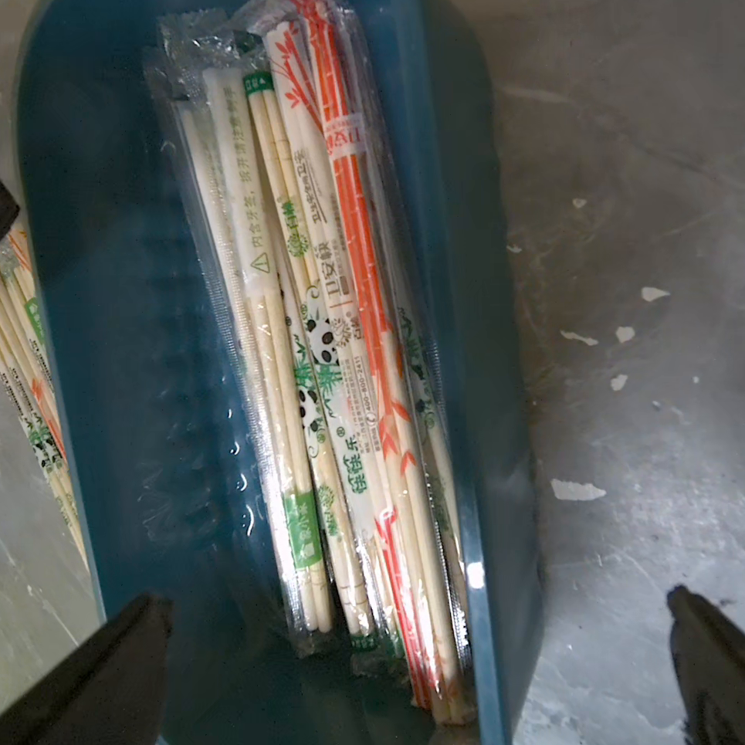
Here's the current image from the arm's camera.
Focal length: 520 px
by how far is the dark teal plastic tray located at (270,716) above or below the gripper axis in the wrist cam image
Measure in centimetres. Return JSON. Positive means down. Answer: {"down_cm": 11.0}
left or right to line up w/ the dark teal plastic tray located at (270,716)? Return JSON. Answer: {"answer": "left"}
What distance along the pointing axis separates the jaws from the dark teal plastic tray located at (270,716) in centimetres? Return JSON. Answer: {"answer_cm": 4.4}
